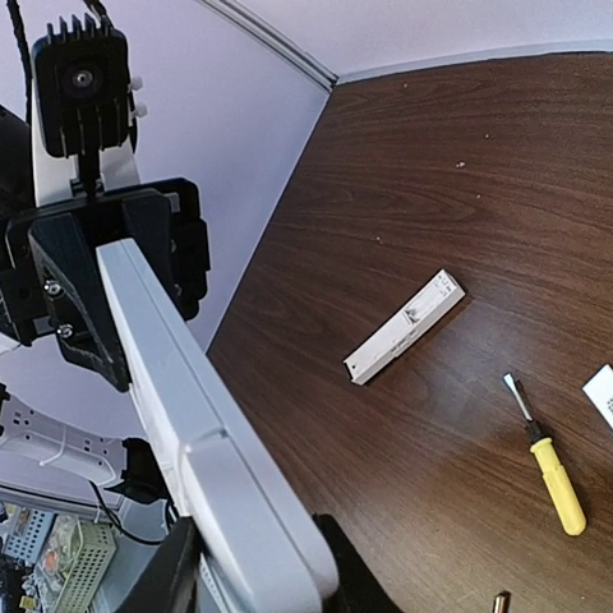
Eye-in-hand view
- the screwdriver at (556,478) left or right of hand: right
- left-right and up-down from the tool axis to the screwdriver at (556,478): 23.0 centimetres to the right, 13.5 centimetres down
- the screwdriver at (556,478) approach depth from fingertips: 11.6 centimetres
